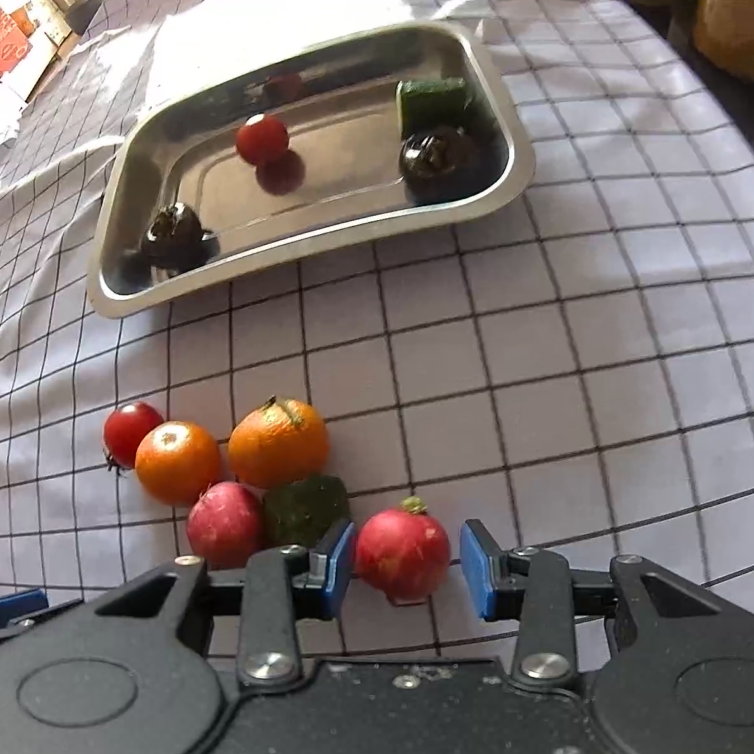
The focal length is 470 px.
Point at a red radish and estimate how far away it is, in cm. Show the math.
Location: (402, 549)
Edge pixels: (373, 516), (432, 591)
Apparent span = √((432 − 373)² + (591 − 516)²) = 95 px
Physical span ≈ 3.6 cm
Distance = focal length × physical span / apparent span = 470 × 3.6 / 95 = 17.8 cm
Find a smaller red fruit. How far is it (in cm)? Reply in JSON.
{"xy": [128, 424], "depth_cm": 20.3}
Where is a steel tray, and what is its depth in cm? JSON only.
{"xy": [350, 198], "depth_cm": 24.2}
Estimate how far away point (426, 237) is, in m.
0.23
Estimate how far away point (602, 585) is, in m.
0.09
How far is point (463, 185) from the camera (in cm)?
21.3
